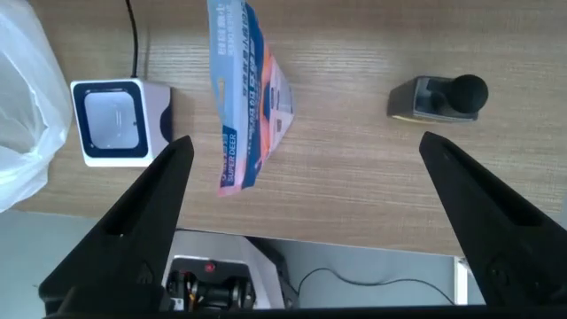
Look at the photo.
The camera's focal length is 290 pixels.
**Is pixel (553,54) less than 0.2 m away from where the picture was taken?**
nope

**Is pixel (353,267) less than 0.6 m away from where the picture was taken?**
nope

**Is pixel (136,50) less than 0.3 m away from where the picture was taken?**
nope

**Is pixel (28,230) less than 3 m away from where the picture was taken?**
yep

**Is pixel (461,200) less than 0.24 m away from where the picture was taken?**
yep

